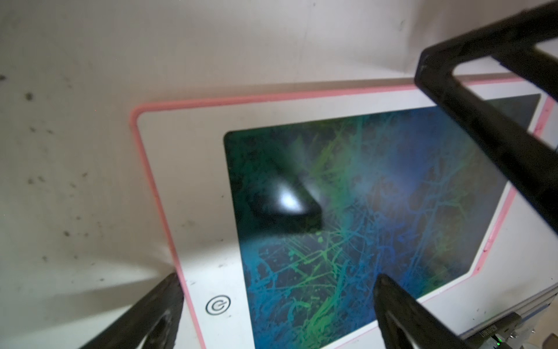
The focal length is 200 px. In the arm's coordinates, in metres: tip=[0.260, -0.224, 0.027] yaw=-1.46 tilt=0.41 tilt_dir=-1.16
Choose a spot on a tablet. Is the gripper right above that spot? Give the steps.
Tablet: pixel (314, 190)
Where the gripper would land: (268, 263)
Error right in the image ≈ 0.024 m
Error up in the image ≈ 0.039 m
Image right, in the arm's axes = (cos(yaw), sin(yaw)) = (cos(-1.46), sin(-1.46)) = (0.111, -0.994)
Image up, in the arm's axes = (-sin(yaw), cos(yaw)) = (0.994, 0.111)
Move = error right × image right + error up × image up = 0.024 × (0.111, -0.994) + 0.039 × (0.994, 0.111) = (0.041, -0.020) m
New position = tip + move = (0.260, -0.224) + (0.041, -0.020) = (0.301, -0.244) m
Length of the move = √(0.041² + (-0.020)²) = 0.046 m
Lined up (within 0.02 m)? 0.046 ≥ 0.02, so no
